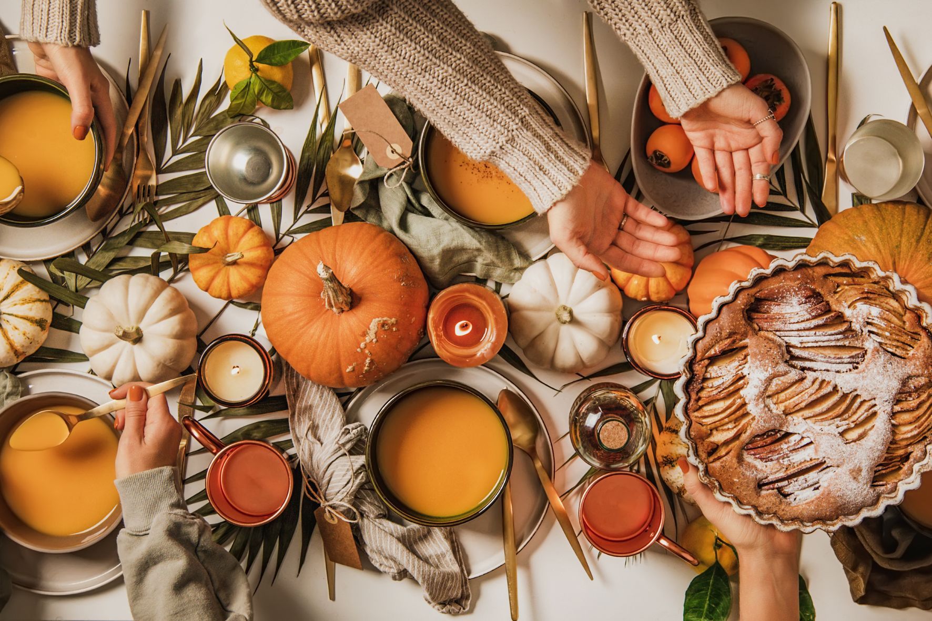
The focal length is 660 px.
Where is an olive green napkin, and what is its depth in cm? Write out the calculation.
Position in the image: (432, 223)
Opposite edges: (366, 161), (515, 281)
Apparent span = sqrt((515 - 366)^2 + (281 - 161)^2) = 191 px
True span: about 21.7 cm
Depth = focal length * true span / apparent span = 660 * 21.7 / 191 = 75.0 cm
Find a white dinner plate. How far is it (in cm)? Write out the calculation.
Position in the image: (523, 468)
Opposite edges: (409, 364), (528, 541)
Apparent span = sqrt((528 - 409)^2 + (541 - 364)^2) = 213 px
True span: about 24.3 cm
Depth = focal length * true span / apparent span = 660 * 24.3 / 213 = 75.3 cm
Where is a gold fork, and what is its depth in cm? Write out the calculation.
Position in the image: (143, 131)
Opposite edges: (139, 219), (144, 10)
Apparent span = sqrt((144 - 139)^2 + (219 - 10)^2) = 209 px
True span: about 25.1 cm
Depth = focal length * true span / apparent span = 660 * 25.1 / 209 = 79.3 cm
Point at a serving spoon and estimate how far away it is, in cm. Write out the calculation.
Position in the image: (68, 421)
Opposite edges: (10, 442), (196, 375)
Apparent span = sqrt((196 - 10)^2 + (442 - 375)^2) = 198 px
True span: about 21.6 cm
Depth = focal length * true span / apparent span = 660 * 21.6 / 198 = 72.0 cm
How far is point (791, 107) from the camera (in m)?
0.70
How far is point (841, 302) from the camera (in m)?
0.58
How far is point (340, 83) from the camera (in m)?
0.79
